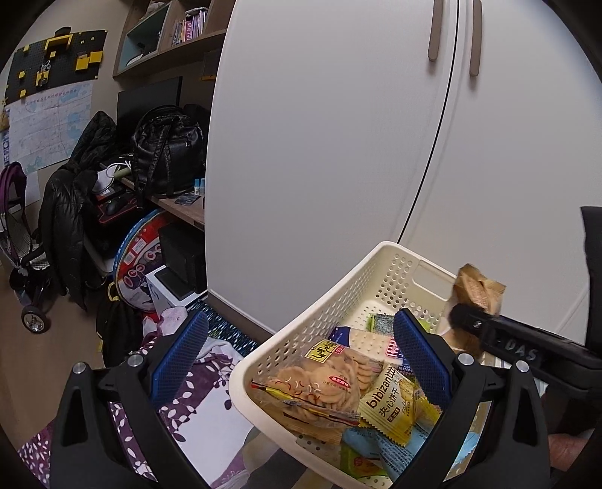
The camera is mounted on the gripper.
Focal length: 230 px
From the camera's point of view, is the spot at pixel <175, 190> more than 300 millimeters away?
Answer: Yes
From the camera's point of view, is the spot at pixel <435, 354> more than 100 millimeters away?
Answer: No
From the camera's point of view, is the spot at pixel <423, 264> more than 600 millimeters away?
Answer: No
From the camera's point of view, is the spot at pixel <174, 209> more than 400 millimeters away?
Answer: Yes
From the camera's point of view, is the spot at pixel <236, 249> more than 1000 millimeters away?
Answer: No
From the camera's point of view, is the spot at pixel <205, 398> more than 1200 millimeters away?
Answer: No
